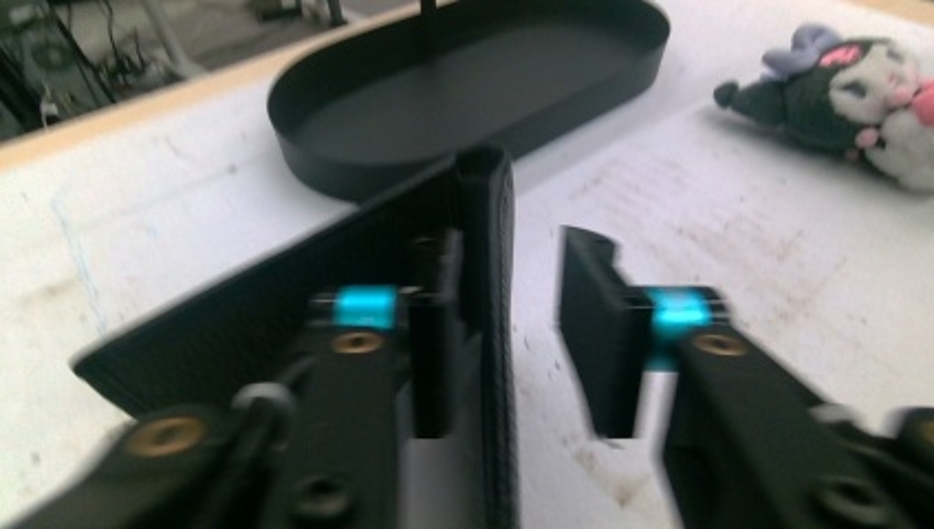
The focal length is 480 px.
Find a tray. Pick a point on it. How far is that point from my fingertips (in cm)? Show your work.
Where the fingertips would meet: pixel (510, 291), depth ≈ 11.2 cm
Tray: pixel (481, 71), depth ≈ 35.9 cm
Forward = object depth − fingertip depth = 35.9 − 11.2 = 24.7 cm
Right of the fingertips ≈ 0.2 cm
Down from the fingertips ≈ -15.1 cm
Distance = √(forward² + right² + down²) = √(24.7² + 0.2² + (-15.1)²) = 29.0 cm
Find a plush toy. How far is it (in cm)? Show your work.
Location: (842, 93)
Edges: (820, 149), (865, 39)
Apparent span = √((865 − 820)² + (149 − 39)²) = 119 px
Physical span ≈ 6.4 cm
Depth = focal length × physical span ÷ apparent span = 480 × 6.4 ÷ 119 = 25.8 cm
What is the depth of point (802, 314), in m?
0.21
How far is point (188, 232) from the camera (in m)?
0.26
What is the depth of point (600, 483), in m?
0.17
